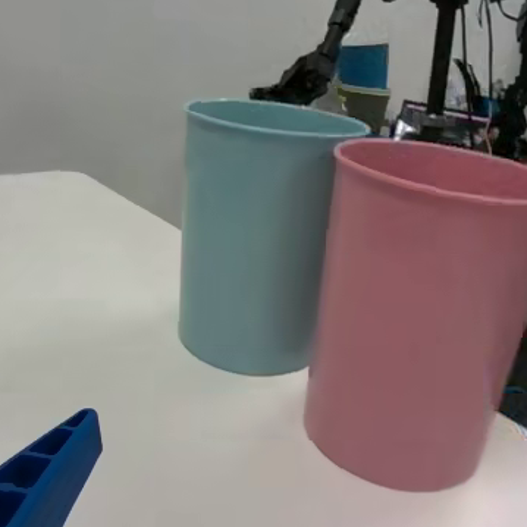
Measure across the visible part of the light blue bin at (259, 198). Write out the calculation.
Physical span ≈ 26.4 cm
Edge pixels: (254, 373), (278, 105)
Span in the image = √((278 − 254)² + (373 − 105)²) = 269 px
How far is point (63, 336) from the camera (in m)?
0.538
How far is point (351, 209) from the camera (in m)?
0.370
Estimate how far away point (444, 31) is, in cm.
98.3
